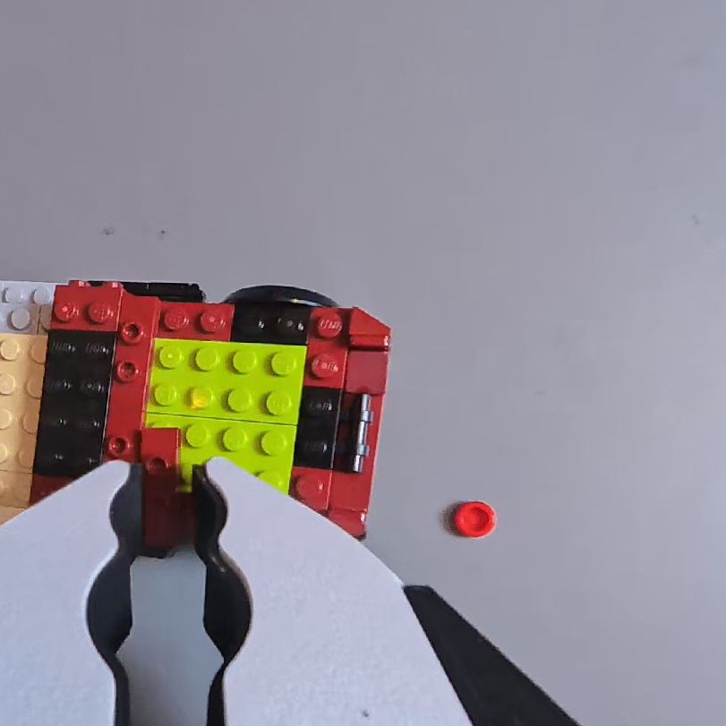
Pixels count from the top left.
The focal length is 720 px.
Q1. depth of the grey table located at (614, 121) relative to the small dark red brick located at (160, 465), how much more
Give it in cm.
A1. 4.0 centimetres

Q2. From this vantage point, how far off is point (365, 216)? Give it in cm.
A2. 18.2 centimetres

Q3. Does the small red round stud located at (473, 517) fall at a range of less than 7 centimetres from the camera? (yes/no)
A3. No

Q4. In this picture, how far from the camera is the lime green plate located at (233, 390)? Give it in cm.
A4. 14.7 centimetres

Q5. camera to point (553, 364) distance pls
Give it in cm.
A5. 17.3 centimetres

